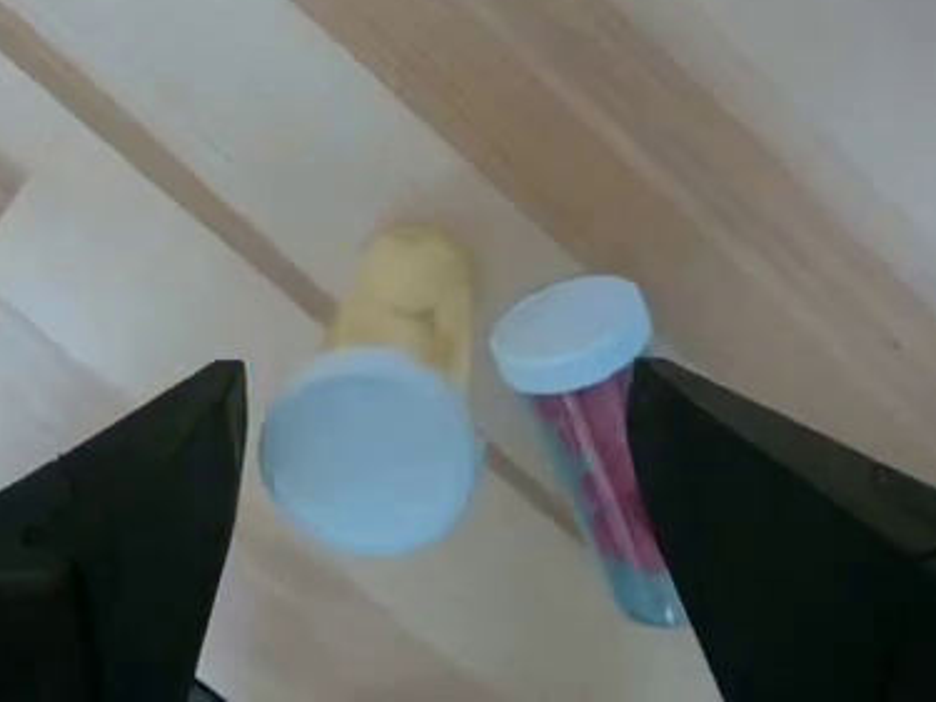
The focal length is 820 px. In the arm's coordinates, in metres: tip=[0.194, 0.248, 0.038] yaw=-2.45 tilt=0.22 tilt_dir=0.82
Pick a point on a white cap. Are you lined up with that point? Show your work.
White cap: pixel (572, 336)
Going straight down, the gripper lands at: (445, 393)
Offset right in the image: about 0.017 m
Offset up in the image: about -0.002 m
Image right, in the arm's axes = (cos(yaw), sin(yaw)) = (cos(-2.45), sin(-2.45)) = (-0.770, -0.638)
Image up, in the arm's axes = (-sin(yaw), cos(yaw)) = (0.638, -0.770)
Move = offset right * image right + offset up * image up = 0.017 * (-0.770, -0.638) + (-0.002) * (0.638, -0.770) = (-0.014, -0.009) m
New position = tip + move = (0.194, 0.248) + (-0.014, -0.009) = (0.180, 0.239) m
Length of the move = sqrt((-0.014)^2 + (-0.009)^2) = 0.017 m
Lined up (within 0.02 m)? 0.017 < 0.02, so yes
